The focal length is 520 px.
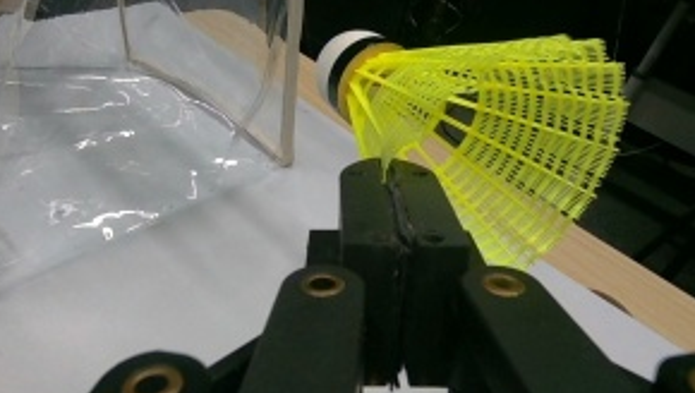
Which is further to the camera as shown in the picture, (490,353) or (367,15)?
(367,15)

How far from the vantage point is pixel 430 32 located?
5.953 feet

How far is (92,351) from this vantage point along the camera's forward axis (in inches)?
10.28

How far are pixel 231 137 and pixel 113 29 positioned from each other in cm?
19.8

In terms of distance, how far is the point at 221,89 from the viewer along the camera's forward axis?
18.30 inches

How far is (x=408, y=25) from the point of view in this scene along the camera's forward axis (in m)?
1.701

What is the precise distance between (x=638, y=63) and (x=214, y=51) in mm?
1386

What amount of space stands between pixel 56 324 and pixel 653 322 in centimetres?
38.7

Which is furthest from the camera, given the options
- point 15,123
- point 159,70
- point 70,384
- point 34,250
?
point 159,70

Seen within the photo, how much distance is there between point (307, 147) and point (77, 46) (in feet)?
0.766

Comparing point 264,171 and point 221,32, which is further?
point 221,32

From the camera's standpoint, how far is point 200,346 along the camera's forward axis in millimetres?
275

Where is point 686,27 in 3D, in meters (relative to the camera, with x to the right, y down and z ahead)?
(0.864, -0.431, 1.311)

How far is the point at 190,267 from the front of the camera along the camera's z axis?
1.025ft

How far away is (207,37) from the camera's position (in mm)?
536

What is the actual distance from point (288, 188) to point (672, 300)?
0.302 m

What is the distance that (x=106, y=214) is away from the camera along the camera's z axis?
330 mm

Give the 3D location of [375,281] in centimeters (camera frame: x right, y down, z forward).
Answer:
(0.4, 1.3, 7.9)

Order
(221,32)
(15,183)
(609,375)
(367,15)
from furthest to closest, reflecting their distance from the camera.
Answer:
(367,15), (221,32), (15,183), (609,375)

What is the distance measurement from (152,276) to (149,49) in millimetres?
280

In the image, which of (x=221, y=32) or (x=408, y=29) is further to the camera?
(x=408, y=29)

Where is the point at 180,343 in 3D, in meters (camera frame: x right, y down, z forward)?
(-0.087, 0.077, 0.274)

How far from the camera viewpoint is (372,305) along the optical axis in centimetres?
8.0
